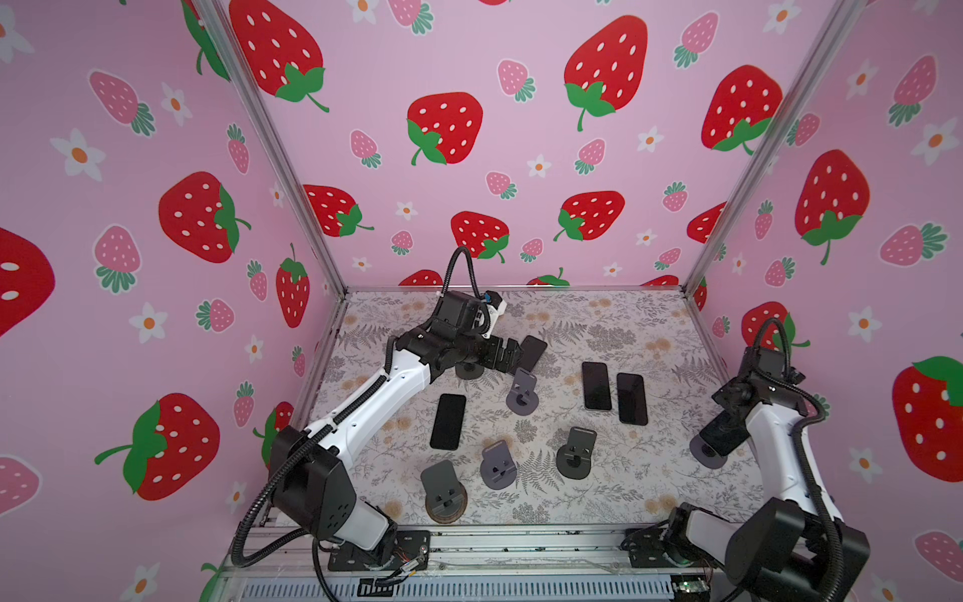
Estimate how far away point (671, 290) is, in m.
1.273
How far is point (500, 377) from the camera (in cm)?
102.0
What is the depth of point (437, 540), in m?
0.777
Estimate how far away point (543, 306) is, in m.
1.194
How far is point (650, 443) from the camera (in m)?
0.901
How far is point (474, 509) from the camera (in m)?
0.807
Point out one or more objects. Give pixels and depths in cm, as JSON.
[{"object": "middle grey round stand", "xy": [523, 399], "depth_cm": 91.6}, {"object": "dark front right stand", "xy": [574, 459], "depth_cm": 82.5}, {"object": "wooden base grey stand", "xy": [446, 497], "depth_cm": 76.0}, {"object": "grey front middle stand", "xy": [498, 470], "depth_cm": 80.3}, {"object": "far right grey stand", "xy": [698, 447], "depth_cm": 89.9}]
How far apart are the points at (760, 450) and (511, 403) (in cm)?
55.9
